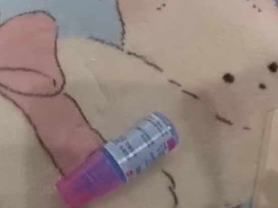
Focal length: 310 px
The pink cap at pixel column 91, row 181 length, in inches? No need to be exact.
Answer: It's about 1 inch long.
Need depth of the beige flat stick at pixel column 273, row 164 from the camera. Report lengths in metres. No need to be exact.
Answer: 0.14 metres.
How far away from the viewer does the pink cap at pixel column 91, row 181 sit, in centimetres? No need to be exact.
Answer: Somewhere near 13 centimetres.
